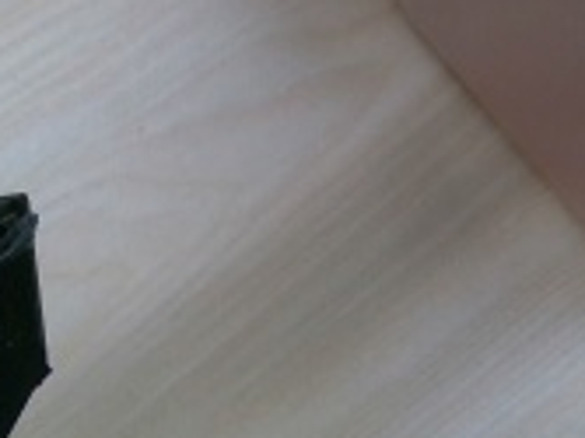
**Measure the straight-line distance from the spot at <85, 78> to the spot at <551, 264>.
A: 35.9 cm
B: 14.4 cm
C: 22.8 cm
D: 9.2 cm**
B

**If you stretched a string from the spot at <488, 429> straight to the spot at <397, 124>, how long would it be?
A: 4.1 cm
B: 8.9 cm**
B

**Please tell me the depth of the spot at <85, 78> as seen from the camera.
A: 22.3 cm
B: 76.6 cm
C: 41.3 cm
D: 141.9 cm**
A

**Camera-to-spot at <579, 299> range?
A: 21.2 cm
B: 41.7 cm
C: 5.5 cm
D: 10.8 cm**
A

**What's the range from the camera to the spot at <397, 124>?
A: 21.9 cm
B: 45.3 cm
C: 10.6 cm
D: 5.1 cm**
A

**What's the camera depth reading for the spot at <551, 264>?
A: 21.4 cm
B: 63.6 cm
C: 30.7 cm
D: 44.2 cm**
A

**Is it more than 10 cm from the camera to the spot at <488, 429>?
A: Yes
B: No**
A

**What's the range from the camera to the spot at <516, 401>?
A: 20.9 cm
B: 9.8 cm**
A

